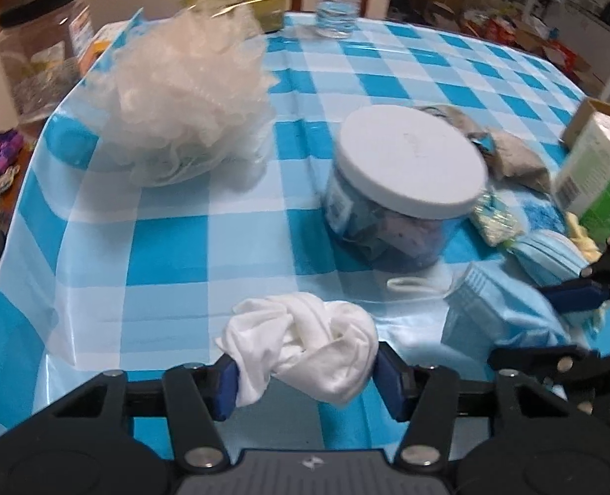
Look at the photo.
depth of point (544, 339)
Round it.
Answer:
15 cm
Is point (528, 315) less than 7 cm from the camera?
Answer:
Nope
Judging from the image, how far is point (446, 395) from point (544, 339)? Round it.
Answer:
11 cm
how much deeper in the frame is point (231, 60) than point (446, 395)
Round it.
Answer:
13 cm
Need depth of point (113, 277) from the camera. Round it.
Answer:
22 cm
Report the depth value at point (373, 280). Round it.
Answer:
23 cm
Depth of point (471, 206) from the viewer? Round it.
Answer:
20 cm
